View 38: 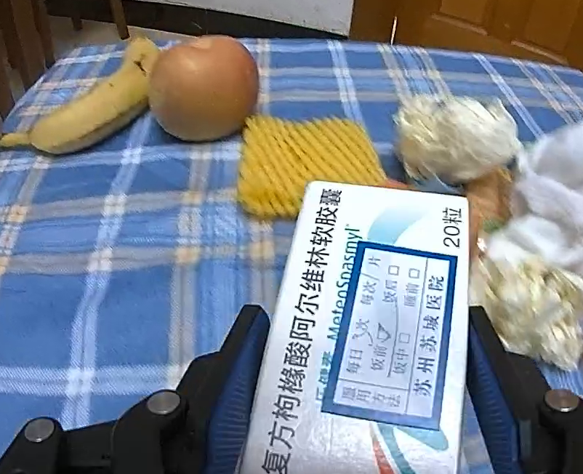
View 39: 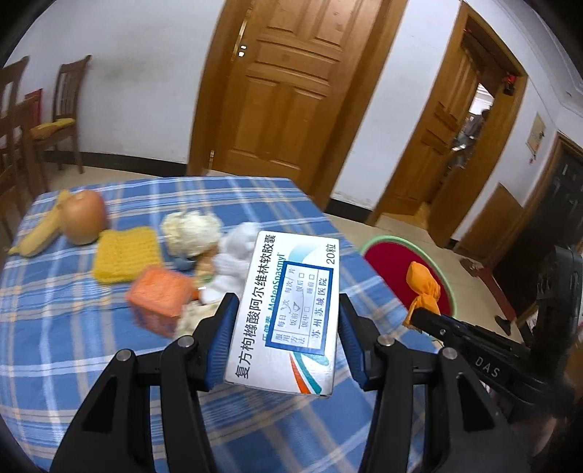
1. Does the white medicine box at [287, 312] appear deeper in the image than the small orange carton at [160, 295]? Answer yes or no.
No
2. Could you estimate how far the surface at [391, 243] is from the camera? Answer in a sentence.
The surface at [391, 243] sits about 45.7 centimeters away.
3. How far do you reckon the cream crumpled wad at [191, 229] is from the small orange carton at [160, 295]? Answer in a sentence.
It's about 7.3 centimeters.
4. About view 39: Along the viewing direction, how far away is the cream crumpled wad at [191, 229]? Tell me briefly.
20.1 centimeters.
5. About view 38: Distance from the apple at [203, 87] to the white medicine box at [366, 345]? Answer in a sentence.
The distance is about 19.0 centimeters.
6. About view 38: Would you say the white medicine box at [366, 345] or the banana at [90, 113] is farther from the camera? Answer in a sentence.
The farther one is the banana.
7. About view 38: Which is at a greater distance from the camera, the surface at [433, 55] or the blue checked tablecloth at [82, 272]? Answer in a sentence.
The surface at [433, 55] is further away.
